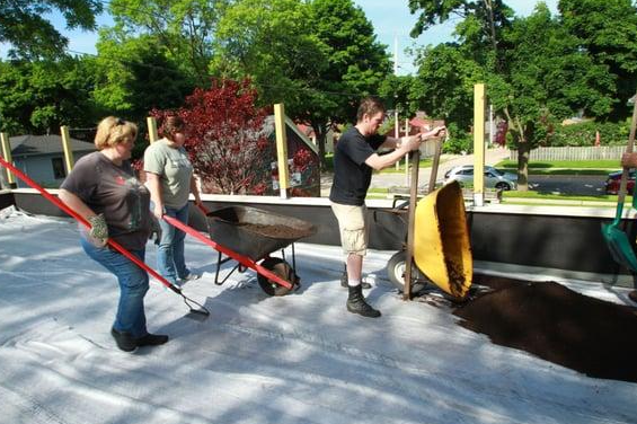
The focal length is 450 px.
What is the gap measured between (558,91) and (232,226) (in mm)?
14394

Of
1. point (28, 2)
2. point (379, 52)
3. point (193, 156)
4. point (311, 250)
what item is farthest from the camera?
point (379, 52)

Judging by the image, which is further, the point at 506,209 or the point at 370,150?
the point at 506,209

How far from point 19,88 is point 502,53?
97.5 feet

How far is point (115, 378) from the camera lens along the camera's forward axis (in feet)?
8.22

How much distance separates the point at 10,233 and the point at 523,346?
6995mm

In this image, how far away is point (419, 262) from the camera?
3.35 meters

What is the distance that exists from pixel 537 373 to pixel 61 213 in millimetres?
8237

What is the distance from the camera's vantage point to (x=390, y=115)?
103 ft

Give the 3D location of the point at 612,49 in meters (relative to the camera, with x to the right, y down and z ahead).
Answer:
(9.28, -5.14, 14.02)

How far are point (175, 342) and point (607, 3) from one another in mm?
16711

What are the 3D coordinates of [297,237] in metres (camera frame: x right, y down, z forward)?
(-0.16, 0.20, 3.44)

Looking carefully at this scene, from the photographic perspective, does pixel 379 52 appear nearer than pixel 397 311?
No

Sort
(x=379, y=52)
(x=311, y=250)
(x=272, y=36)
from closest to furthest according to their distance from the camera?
(x=311, y=250) < (x=272, y=36) < (x=379, y=52)

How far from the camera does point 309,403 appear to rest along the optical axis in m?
2.21

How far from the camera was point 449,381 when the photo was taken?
2404 millimetres

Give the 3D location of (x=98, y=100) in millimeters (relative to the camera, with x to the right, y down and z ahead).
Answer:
(-14365, -7254, 29501)

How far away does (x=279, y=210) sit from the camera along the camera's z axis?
583 centimetres

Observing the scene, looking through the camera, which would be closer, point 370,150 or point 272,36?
point 370,150

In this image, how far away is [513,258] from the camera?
4292 mm

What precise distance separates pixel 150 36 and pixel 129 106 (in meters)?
5.85

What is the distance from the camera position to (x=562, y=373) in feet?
8.06

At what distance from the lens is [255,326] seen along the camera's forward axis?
319 centimetres
